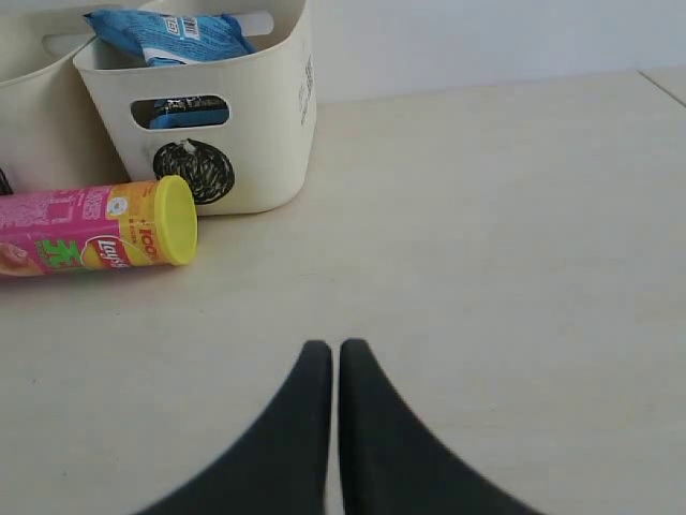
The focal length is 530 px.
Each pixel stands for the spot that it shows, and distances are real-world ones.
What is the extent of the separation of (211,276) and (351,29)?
0.349 metres

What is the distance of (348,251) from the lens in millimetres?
421

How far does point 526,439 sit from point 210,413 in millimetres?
176

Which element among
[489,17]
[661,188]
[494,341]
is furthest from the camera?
[489,17]

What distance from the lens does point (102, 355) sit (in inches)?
14.13

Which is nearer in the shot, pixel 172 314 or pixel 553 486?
pixel 553 486

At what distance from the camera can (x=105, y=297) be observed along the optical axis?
0.407 m

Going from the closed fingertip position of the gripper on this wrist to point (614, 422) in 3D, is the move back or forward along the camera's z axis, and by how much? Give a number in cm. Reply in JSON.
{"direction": "forward", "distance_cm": 16.0}

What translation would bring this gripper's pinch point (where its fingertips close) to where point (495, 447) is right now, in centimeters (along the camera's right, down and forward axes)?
(8.0, 7.8, 15.5)

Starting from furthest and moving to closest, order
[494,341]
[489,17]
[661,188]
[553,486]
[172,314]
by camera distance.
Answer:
1. [489,17]
2. [661,188]
3. [172,314]
4. [494,341]
5. [553,486]

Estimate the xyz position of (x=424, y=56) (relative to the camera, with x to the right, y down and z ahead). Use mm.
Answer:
(99, -213, 629)

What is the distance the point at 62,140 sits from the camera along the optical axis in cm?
44.7

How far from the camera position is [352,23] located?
23.78 inches

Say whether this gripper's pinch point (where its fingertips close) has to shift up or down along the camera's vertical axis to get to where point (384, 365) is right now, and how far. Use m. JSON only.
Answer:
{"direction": "down", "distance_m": 0.048}

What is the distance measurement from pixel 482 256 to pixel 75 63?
34.5cm

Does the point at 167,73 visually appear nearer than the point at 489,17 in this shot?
Yes

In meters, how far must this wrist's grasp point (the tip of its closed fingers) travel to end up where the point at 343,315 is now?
0.245

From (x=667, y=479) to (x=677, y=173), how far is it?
29.9cm

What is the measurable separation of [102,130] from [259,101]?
0.587ft

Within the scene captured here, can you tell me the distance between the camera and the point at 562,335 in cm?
33.0

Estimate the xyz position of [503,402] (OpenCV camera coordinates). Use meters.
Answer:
(0.090, 0.093, 0.296)

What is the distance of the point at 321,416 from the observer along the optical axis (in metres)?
0.084

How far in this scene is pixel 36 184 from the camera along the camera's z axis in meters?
0.449

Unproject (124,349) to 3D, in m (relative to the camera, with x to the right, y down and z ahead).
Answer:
(-0.147, 0.077, 0.361)

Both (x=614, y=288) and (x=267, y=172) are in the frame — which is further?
(x=267, y=172)

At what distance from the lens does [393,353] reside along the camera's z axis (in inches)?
13.08

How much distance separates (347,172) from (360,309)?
19.4cm
